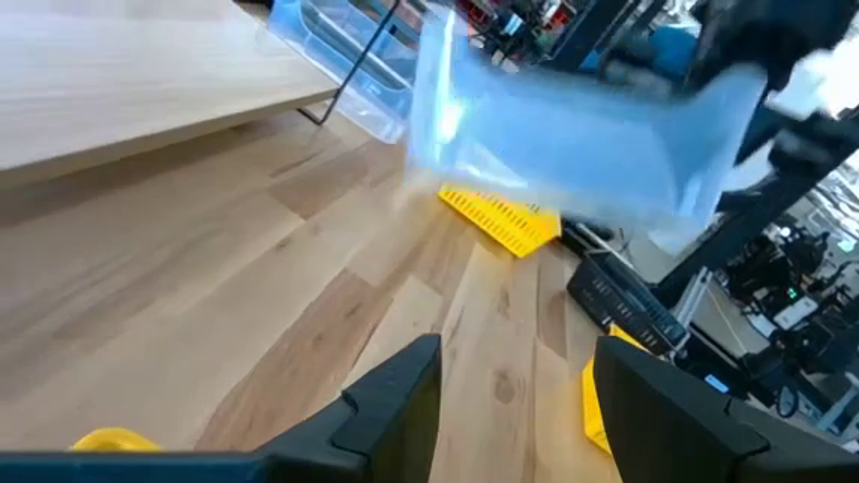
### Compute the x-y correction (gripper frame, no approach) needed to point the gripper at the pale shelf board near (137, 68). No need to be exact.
You'd move 22 cm left and 7 cm up.

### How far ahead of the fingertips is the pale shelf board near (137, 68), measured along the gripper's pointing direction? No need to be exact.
22 cm.

